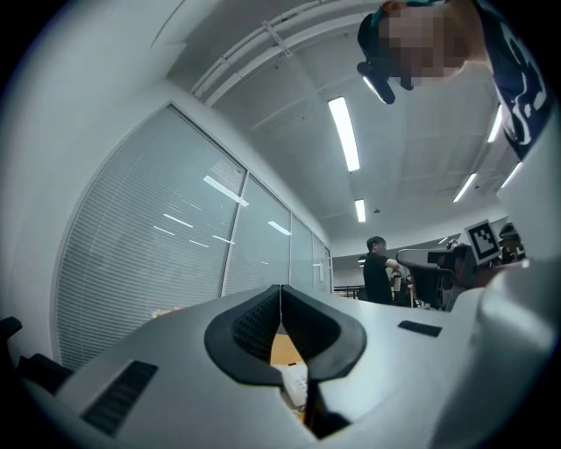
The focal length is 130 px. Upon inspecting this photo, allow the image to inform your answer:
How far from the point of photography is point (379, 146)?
2203mm

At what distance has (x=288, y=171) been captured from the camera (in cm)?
263.0

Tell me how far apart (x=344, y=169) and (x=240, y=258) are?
2993mm

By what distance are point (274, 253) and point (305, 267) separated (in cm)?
105.3

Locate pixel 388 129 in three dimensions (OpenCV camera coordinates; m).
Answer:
(2.115, -1.816, 1.804)

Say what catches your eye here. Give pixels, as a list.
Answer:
- telephone [298, 383]
- person [379, 271]

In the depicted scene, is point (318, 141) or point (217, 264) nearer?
point (217, 264)

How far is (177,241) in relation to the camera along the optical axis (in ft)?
2.47

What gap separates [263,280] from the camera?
4.586 ft

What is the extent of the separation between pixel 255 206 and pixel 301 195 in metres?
1.76

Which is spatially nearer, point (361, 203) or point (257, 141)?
point (257, 141)

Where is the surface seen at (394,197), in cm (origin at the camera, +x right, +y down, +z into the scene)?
(373.6, -82.3, 349.6)

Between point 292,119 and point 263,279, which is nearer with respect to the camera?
point 263,279

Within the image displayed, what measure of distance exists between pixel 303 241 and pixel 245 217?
61.12 inches

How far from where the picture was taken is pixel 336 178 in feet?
10.15

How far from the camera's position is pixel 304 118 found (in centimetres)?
193.6

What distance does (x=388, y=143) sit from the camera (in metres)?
2.07

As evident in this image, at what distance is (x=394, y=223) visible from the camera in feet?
12.71
